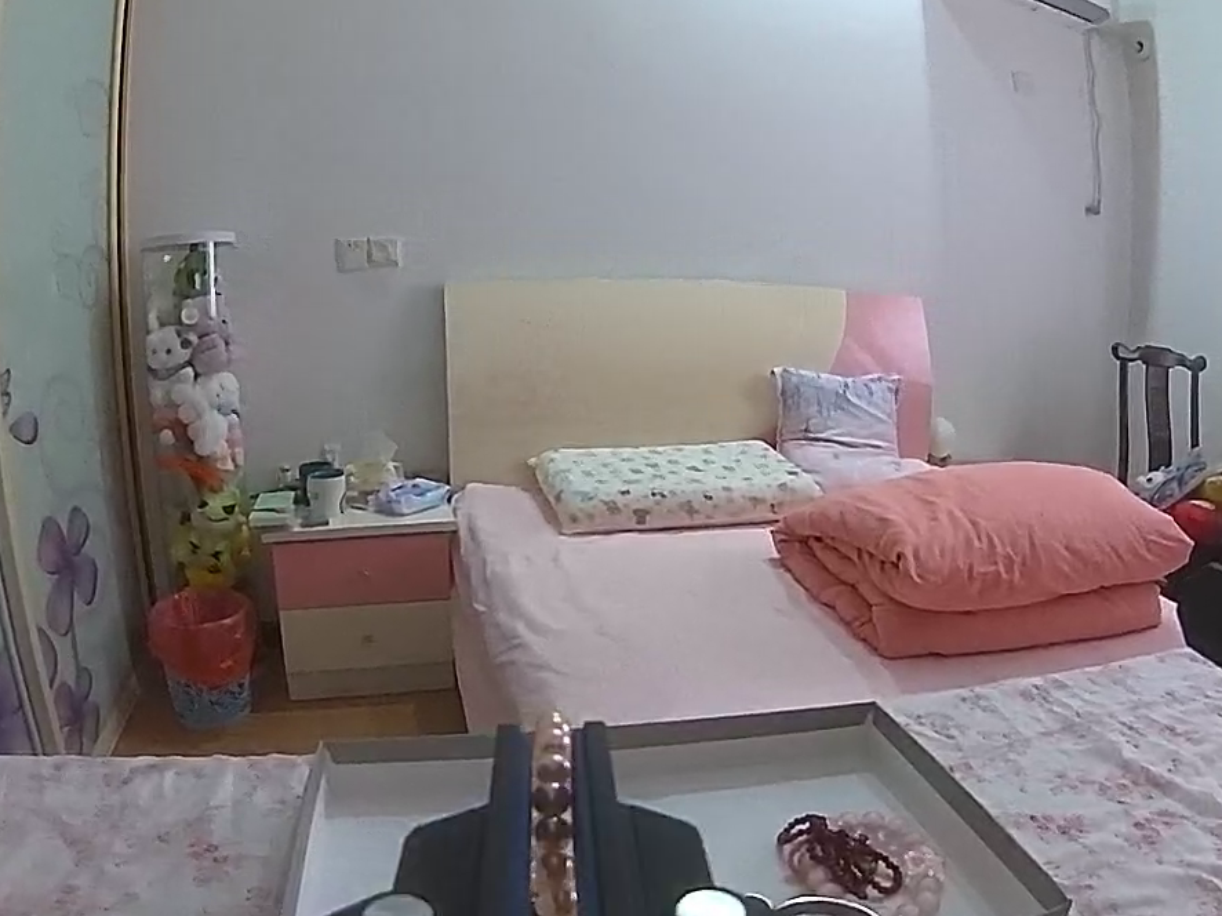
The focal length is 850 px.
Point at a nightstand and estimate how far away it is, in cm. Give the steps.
Position in the image: (364, 586)
Edge pixels: (357, 511), (372, 694)
Apparent span = √((372 − 357)² + (694 − 511)²) = 184 px
True span ≈ 46.6 cm
Depth = focal length × true span / apparent span = 850 × 46.6 / 184 = 215.3 cm
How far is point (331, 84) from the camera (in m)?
2.00
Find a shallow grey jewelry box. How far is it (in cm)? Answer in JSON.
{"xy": [726, 774], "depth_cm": 46.5}
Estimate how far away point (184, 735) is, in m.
1.88
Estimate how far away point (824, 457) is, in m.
2.23
